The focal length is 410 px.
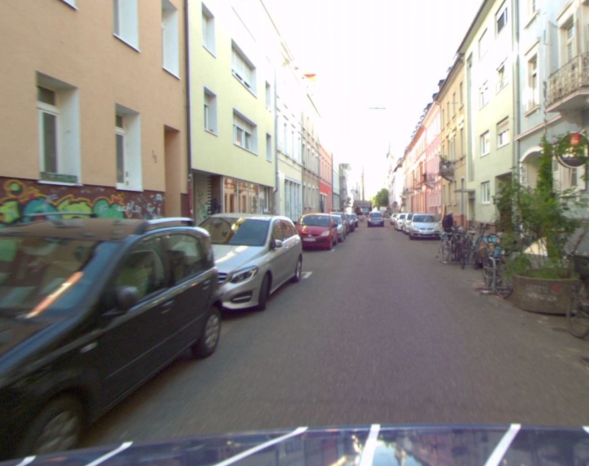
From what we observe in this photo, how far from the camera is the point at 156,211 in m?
11.3

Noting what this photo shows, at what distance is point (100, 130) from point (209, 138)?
18.3 feet

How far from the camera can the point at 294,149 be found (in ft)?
99.7

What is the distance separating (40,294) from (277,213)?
71.3 feet

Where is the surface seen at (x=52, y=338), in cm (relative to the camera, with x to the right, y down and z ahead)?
(-145, 65, 297)

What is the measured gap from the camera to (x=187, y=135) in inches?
500

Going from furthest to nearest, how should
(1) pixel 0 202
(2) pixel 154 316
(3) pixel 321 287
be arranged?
(3) pixel 321 287 → (1) pixel 0 202 → (2) pixel 154 316

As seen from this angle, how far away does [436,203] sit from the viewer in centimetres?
3988

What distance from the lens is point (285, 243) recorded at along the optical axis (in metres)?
8.91

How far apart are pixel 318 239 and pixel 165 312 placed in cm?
1299

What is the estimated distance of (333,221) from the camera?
18789 millimetres

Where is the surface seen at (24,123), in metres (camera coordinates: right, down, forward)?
(-4.11, -1.74, 7.47)

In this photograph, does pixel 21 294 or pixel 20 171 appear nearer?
pixel 21 294

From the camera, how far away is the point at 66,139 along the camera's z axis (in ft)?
28.1

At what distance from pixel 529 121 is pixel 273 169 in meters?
13.2

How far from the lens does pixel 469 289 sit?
8.36m

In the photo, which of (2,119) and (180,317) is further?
(2,119)

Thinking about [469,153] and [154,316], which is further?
[469,153]

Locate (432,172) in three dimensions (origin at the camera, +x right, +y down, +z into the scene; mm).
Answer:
(15048, -6452, 42184)

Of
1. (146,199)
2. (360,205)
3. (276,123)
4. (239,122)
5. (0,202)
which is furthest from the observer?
(360,205)

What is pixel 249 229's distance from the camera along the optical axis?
811 centimetres

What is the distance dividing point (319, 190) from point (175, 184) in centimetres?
3086

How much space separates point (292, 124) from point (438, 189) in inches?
675
